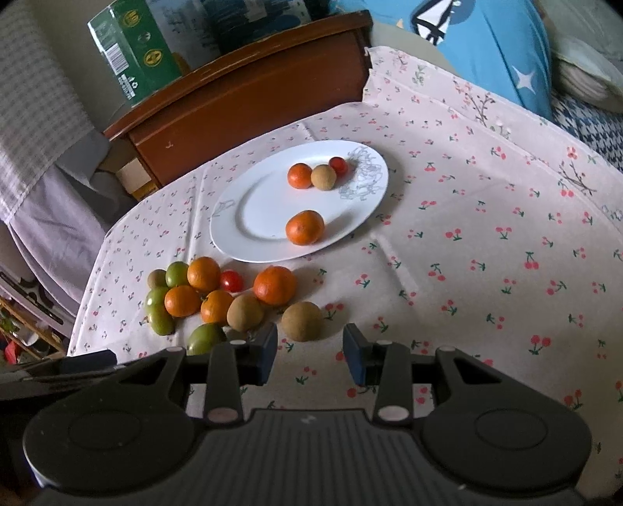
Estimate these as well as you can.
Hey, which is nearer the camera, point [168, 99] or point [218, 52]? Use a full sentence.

Between point [168, 99] and point [218, 52], the one closer to the camera is point [168, 99].

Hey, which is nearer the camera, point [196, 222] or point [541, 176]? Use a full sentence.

Between point [196, 222] and point [541, 176], the one closer to the camera is point [541, 176].

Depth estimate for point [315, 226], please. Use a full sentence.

The distance from the camera to point [315, 226] is 23.1 cm.

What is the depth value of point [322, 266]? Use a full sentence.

Seen from the camera, point [322, 266] lies at a depth of 23.7 cm.

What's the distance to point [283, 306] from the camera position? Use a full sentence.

Point [283, 306] is at a depth of 22.5 cm.

